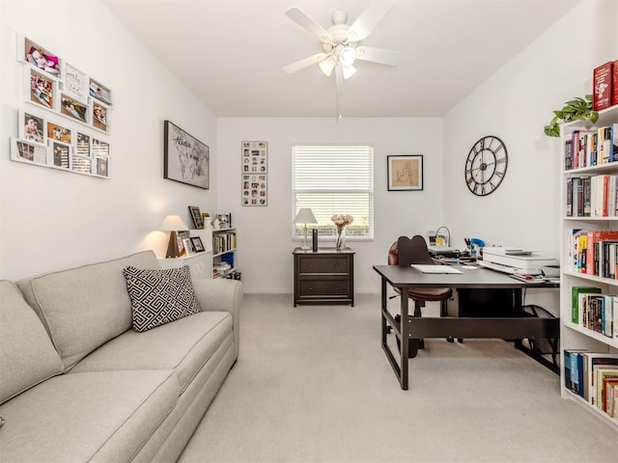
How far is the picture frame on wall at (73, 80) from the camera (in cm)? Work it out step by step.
Edge pixels: (65, 62), (85, 102)
True size: about 28.0 cm
Apparent size = sqrt((85 - 65)^2 + (102 - 62)^2) = 45 px
Focal length: about 290 px
Distance from the camera = focal length * true size / apparent size = 290 * 28.0 / 45 = 180.4 cm
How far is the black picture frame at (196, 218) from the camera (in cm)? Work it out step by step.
Edge pixels: (193, 206), (200, 229)
True size: about 29.9 cm
Apparent size = sqrt((200 - 193)^2 + (229 - 206)^2) = 24 px
Distance from the camera = focal length * true size / apparent size = 290 * 29.9 / 24 = 361.3 cm
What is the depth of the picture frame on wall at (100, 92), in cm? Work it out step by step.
Edge pixels: (90, 77), (112, 105)
True size: about 24.8 cm
Apparent size = sqrt((112 - 90)^2 + (105 - 77)^2) = 36 px
Distance from the camera = focal length * true size / apparent size = 290 * 24.8 / 36 = 199.8 cm
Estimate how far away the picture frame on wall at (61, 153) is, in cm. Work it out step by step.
Edge pixels: (59, 142), (59, 169)
True size: about 16.3 cm
Apparent size = 169 - 142 = 27 px
Distance from the camera = focal length * true size / apparent size = 290 * 16.3 / 27 = 175.1 cm
